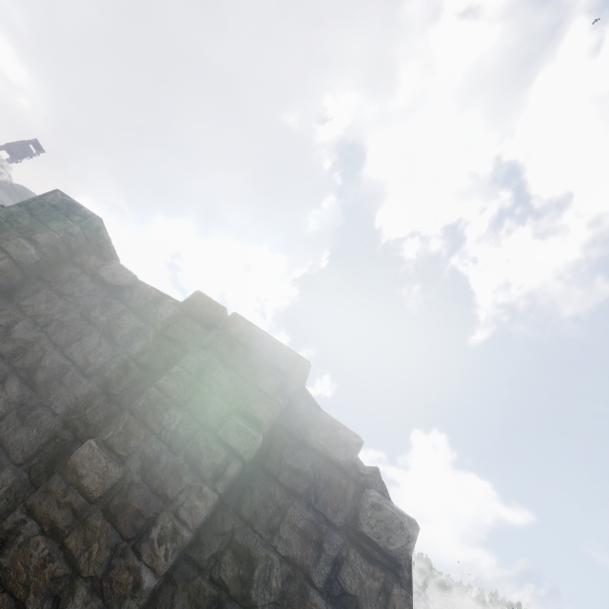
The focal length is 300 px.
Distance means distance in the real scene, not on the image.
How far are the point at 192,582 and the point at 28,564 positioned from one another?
1269 mm

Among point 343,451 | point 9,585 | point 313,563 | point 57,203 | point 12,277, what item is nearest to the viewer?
point 9,585

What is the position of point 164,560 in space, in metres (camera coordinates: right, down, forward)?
(-1.13, 2.06, 2.45)

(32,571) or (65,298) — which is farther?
(65,298)

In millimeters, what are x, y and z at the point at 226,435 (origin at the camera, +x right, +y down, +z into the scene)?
(-789, 1332, 3100)

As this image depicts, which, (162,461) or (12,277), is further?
(12,277)

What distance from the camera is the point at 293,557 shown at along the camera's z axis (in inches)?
113

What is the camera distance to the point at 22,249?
14.3 feet

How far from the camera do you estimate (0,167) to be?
2287 inches

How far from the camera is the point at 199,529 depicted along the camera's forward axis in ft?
9.37

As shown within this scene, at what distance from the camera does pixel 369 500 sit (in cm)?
322

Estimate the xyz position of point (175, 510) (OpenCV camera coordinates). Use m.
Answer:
(-1.13, 1.81, 2.67)

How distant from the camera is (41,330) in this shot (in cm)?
404

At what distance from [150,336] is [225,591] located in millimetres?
2944

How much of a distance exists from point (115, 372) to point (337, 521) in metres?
3.10

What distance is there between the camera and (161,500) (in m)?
2.70

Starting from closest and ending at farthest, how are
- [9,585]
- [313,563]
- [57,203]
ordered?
[9,585] → [313,563] → [57,203]

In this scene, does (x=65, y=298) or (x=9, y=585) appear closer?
(x=9, y=585)

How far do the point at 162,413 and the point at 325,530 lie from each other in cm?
204

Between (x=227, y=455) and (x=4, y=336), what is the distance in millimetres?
3416

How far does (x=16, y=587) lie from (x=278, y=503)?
2.06m

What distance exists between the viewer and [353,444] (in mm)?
3574

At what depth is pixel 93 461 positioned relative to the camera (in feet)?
9.21
